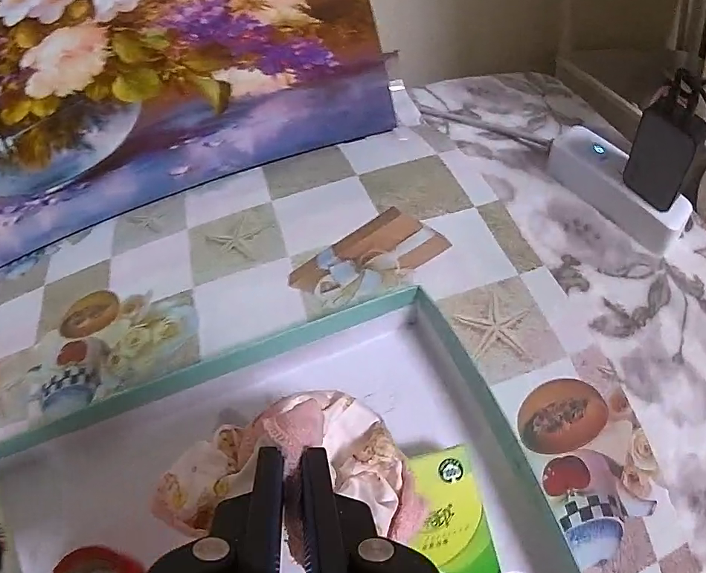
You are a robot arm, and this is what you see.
Q: Of pixel 94,497 and the pink frilly scrunchie at 355,445, which lies nearer to the camera?
A: The pink frilly scrunchie at 355,445
Q: Distance from camera to pixel 142,147: does it exceed 48 cm? Write 1 for yes and 0 for no.
A: 0
Q: If I drew a straight line from pixel 383,192 to the pink frilly scrunchie at 355,445, how long would it be, in cm?
A: 22.7 cm
Q: Is pixel 300,284 further away from the camera than pixel 155,466? Write 1 for yes and 0 for no.
A: 1
Q: how far away is pixel 204,120 from the camera in this shot
Use cm.
A: 33.3 cm
Q: Can you see whether pixel 603,35 or pixel 383,192 is farther from the camera?
A: Pixel 603,35
Q: Please compute the straight-line distance between pixel 155,466 and pixel 603,35. Use cm.
A: 65.2 cm
